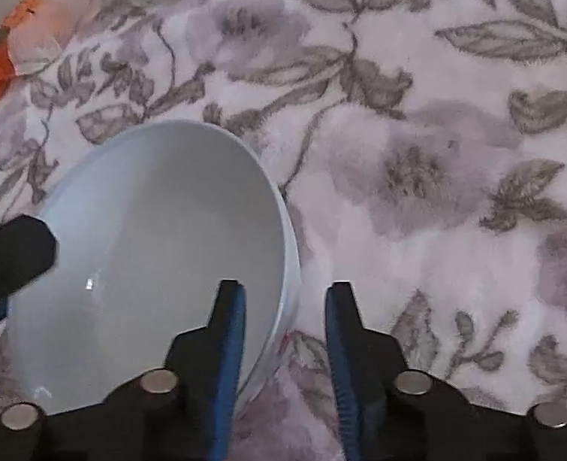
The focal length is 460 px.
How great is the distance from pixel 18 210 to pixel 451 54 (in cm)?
26.1

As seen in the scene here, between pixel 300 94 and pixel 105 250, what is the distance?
10.7cm

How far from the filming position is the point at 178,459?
0.231 ft

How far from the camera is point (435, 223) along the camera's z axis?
154mm

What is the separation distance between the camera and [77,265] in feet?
0.563

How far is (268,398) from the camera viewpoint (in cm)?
15.6

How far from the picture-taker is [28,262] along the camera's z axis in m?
0.114

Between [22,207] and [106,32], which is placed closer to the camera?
[22,207]

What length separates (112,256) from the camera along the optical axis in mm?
176

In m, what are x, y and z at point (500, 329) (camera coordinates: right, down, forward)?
(0.068, 0.033, 0.133)

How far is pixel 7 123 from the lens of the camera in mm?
306

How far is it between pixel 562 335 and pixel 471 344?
30 mm

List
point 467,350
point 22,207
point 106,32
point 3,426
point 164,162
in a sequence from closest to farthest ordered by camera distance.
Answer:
point 3,426 < point 467,350 < point 164,162 < point 22,207 < point 106,32

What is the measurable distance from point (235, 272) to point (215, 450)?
0.259 ft

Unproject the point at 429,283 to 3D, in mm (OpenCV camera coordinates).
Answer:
(48, 18, 148)

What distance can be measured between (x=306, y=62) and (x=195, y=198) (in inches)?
3.57

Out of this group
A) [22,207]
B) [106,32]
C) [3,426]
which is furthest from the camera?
[106,32]

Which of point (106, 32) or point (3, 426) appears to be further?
point (106, 32)

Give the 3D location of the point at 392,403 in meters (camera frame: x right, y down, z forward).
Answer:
(0.020, 0.032, 0.078)

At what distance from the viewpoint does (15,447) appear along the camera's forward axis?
0.062 metres

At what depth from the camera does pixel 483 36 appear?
0.562 ft

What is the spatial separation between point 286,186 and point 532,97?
0.343 feet
